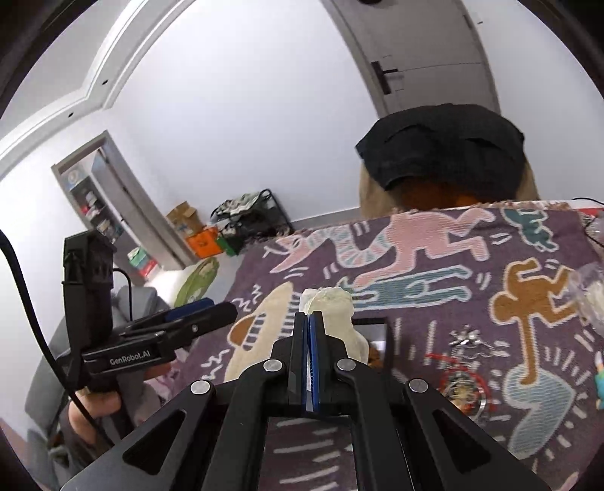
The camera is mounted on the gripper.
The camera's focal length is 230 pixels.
[INFO] measured depth of pixel (x=171, y=236): 2.48 m
[INFO] nearer item, pixel (x=362, y=133) vs pixel (x=128, y=146): pixel (x=362, y=133)
[INFO] more remote of pixel (x=261, y=171) and pixel (x=378, y=97): pixel (x=261, y=171)
[INFO] depth to pixel (x=214, y=132): 1.63 m
